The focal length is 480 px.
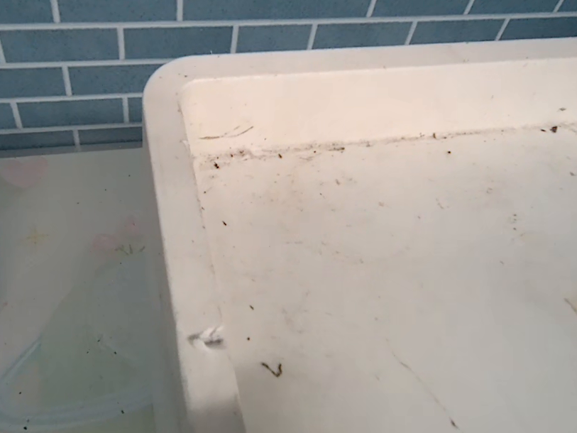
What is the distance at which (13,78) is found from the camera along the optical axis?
466mm

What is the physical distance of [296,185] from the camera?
0.656 feet

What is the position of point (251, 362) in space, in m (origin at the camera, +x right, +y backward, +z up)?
(-0.013, -0.152, -0.043)

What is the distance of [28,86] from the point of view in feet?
1.570

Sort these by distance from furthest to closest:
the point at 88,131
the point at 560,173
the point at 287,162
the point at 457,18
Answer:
the point at 457,18 > the point at 88,131 > the point at 560,173 > the point at 287,162

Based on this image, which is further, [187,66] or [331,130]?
[331,130]

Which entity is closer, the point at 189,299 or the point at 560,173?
the point at 189,299

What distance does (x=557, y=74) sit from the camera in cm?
23.4

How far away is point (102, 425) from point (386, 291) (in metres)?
0.283

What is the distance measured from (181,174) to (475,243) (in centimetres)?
11.7

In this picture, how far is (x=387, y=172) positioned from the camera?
0.214 metres

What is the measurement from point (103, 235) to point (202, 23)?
23.0 centimetres

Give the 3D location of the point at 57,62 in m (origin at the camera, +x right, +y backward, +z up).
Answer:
(-0.246, -0.470, 0.152)

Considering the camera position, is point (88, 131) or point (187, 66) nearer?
point (187, 66)

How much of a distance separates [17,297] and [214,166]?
12.11 inches

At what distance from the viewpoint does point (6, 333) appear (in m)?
0.379

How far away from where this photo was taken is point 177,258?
0.456 feet

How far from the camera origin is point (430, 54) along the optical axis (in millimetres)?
217

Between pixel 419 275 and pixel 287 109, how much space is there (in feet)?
0.262

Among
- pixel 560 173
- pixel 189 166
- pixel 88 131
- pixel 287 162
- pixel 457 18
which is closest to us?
pixel 189 166

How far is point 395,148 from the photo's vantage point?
8.82 inches

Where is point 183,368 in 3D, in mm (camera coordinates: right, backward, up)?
(-28, -121, -37)

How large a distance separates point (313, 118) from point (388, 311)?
0.082m
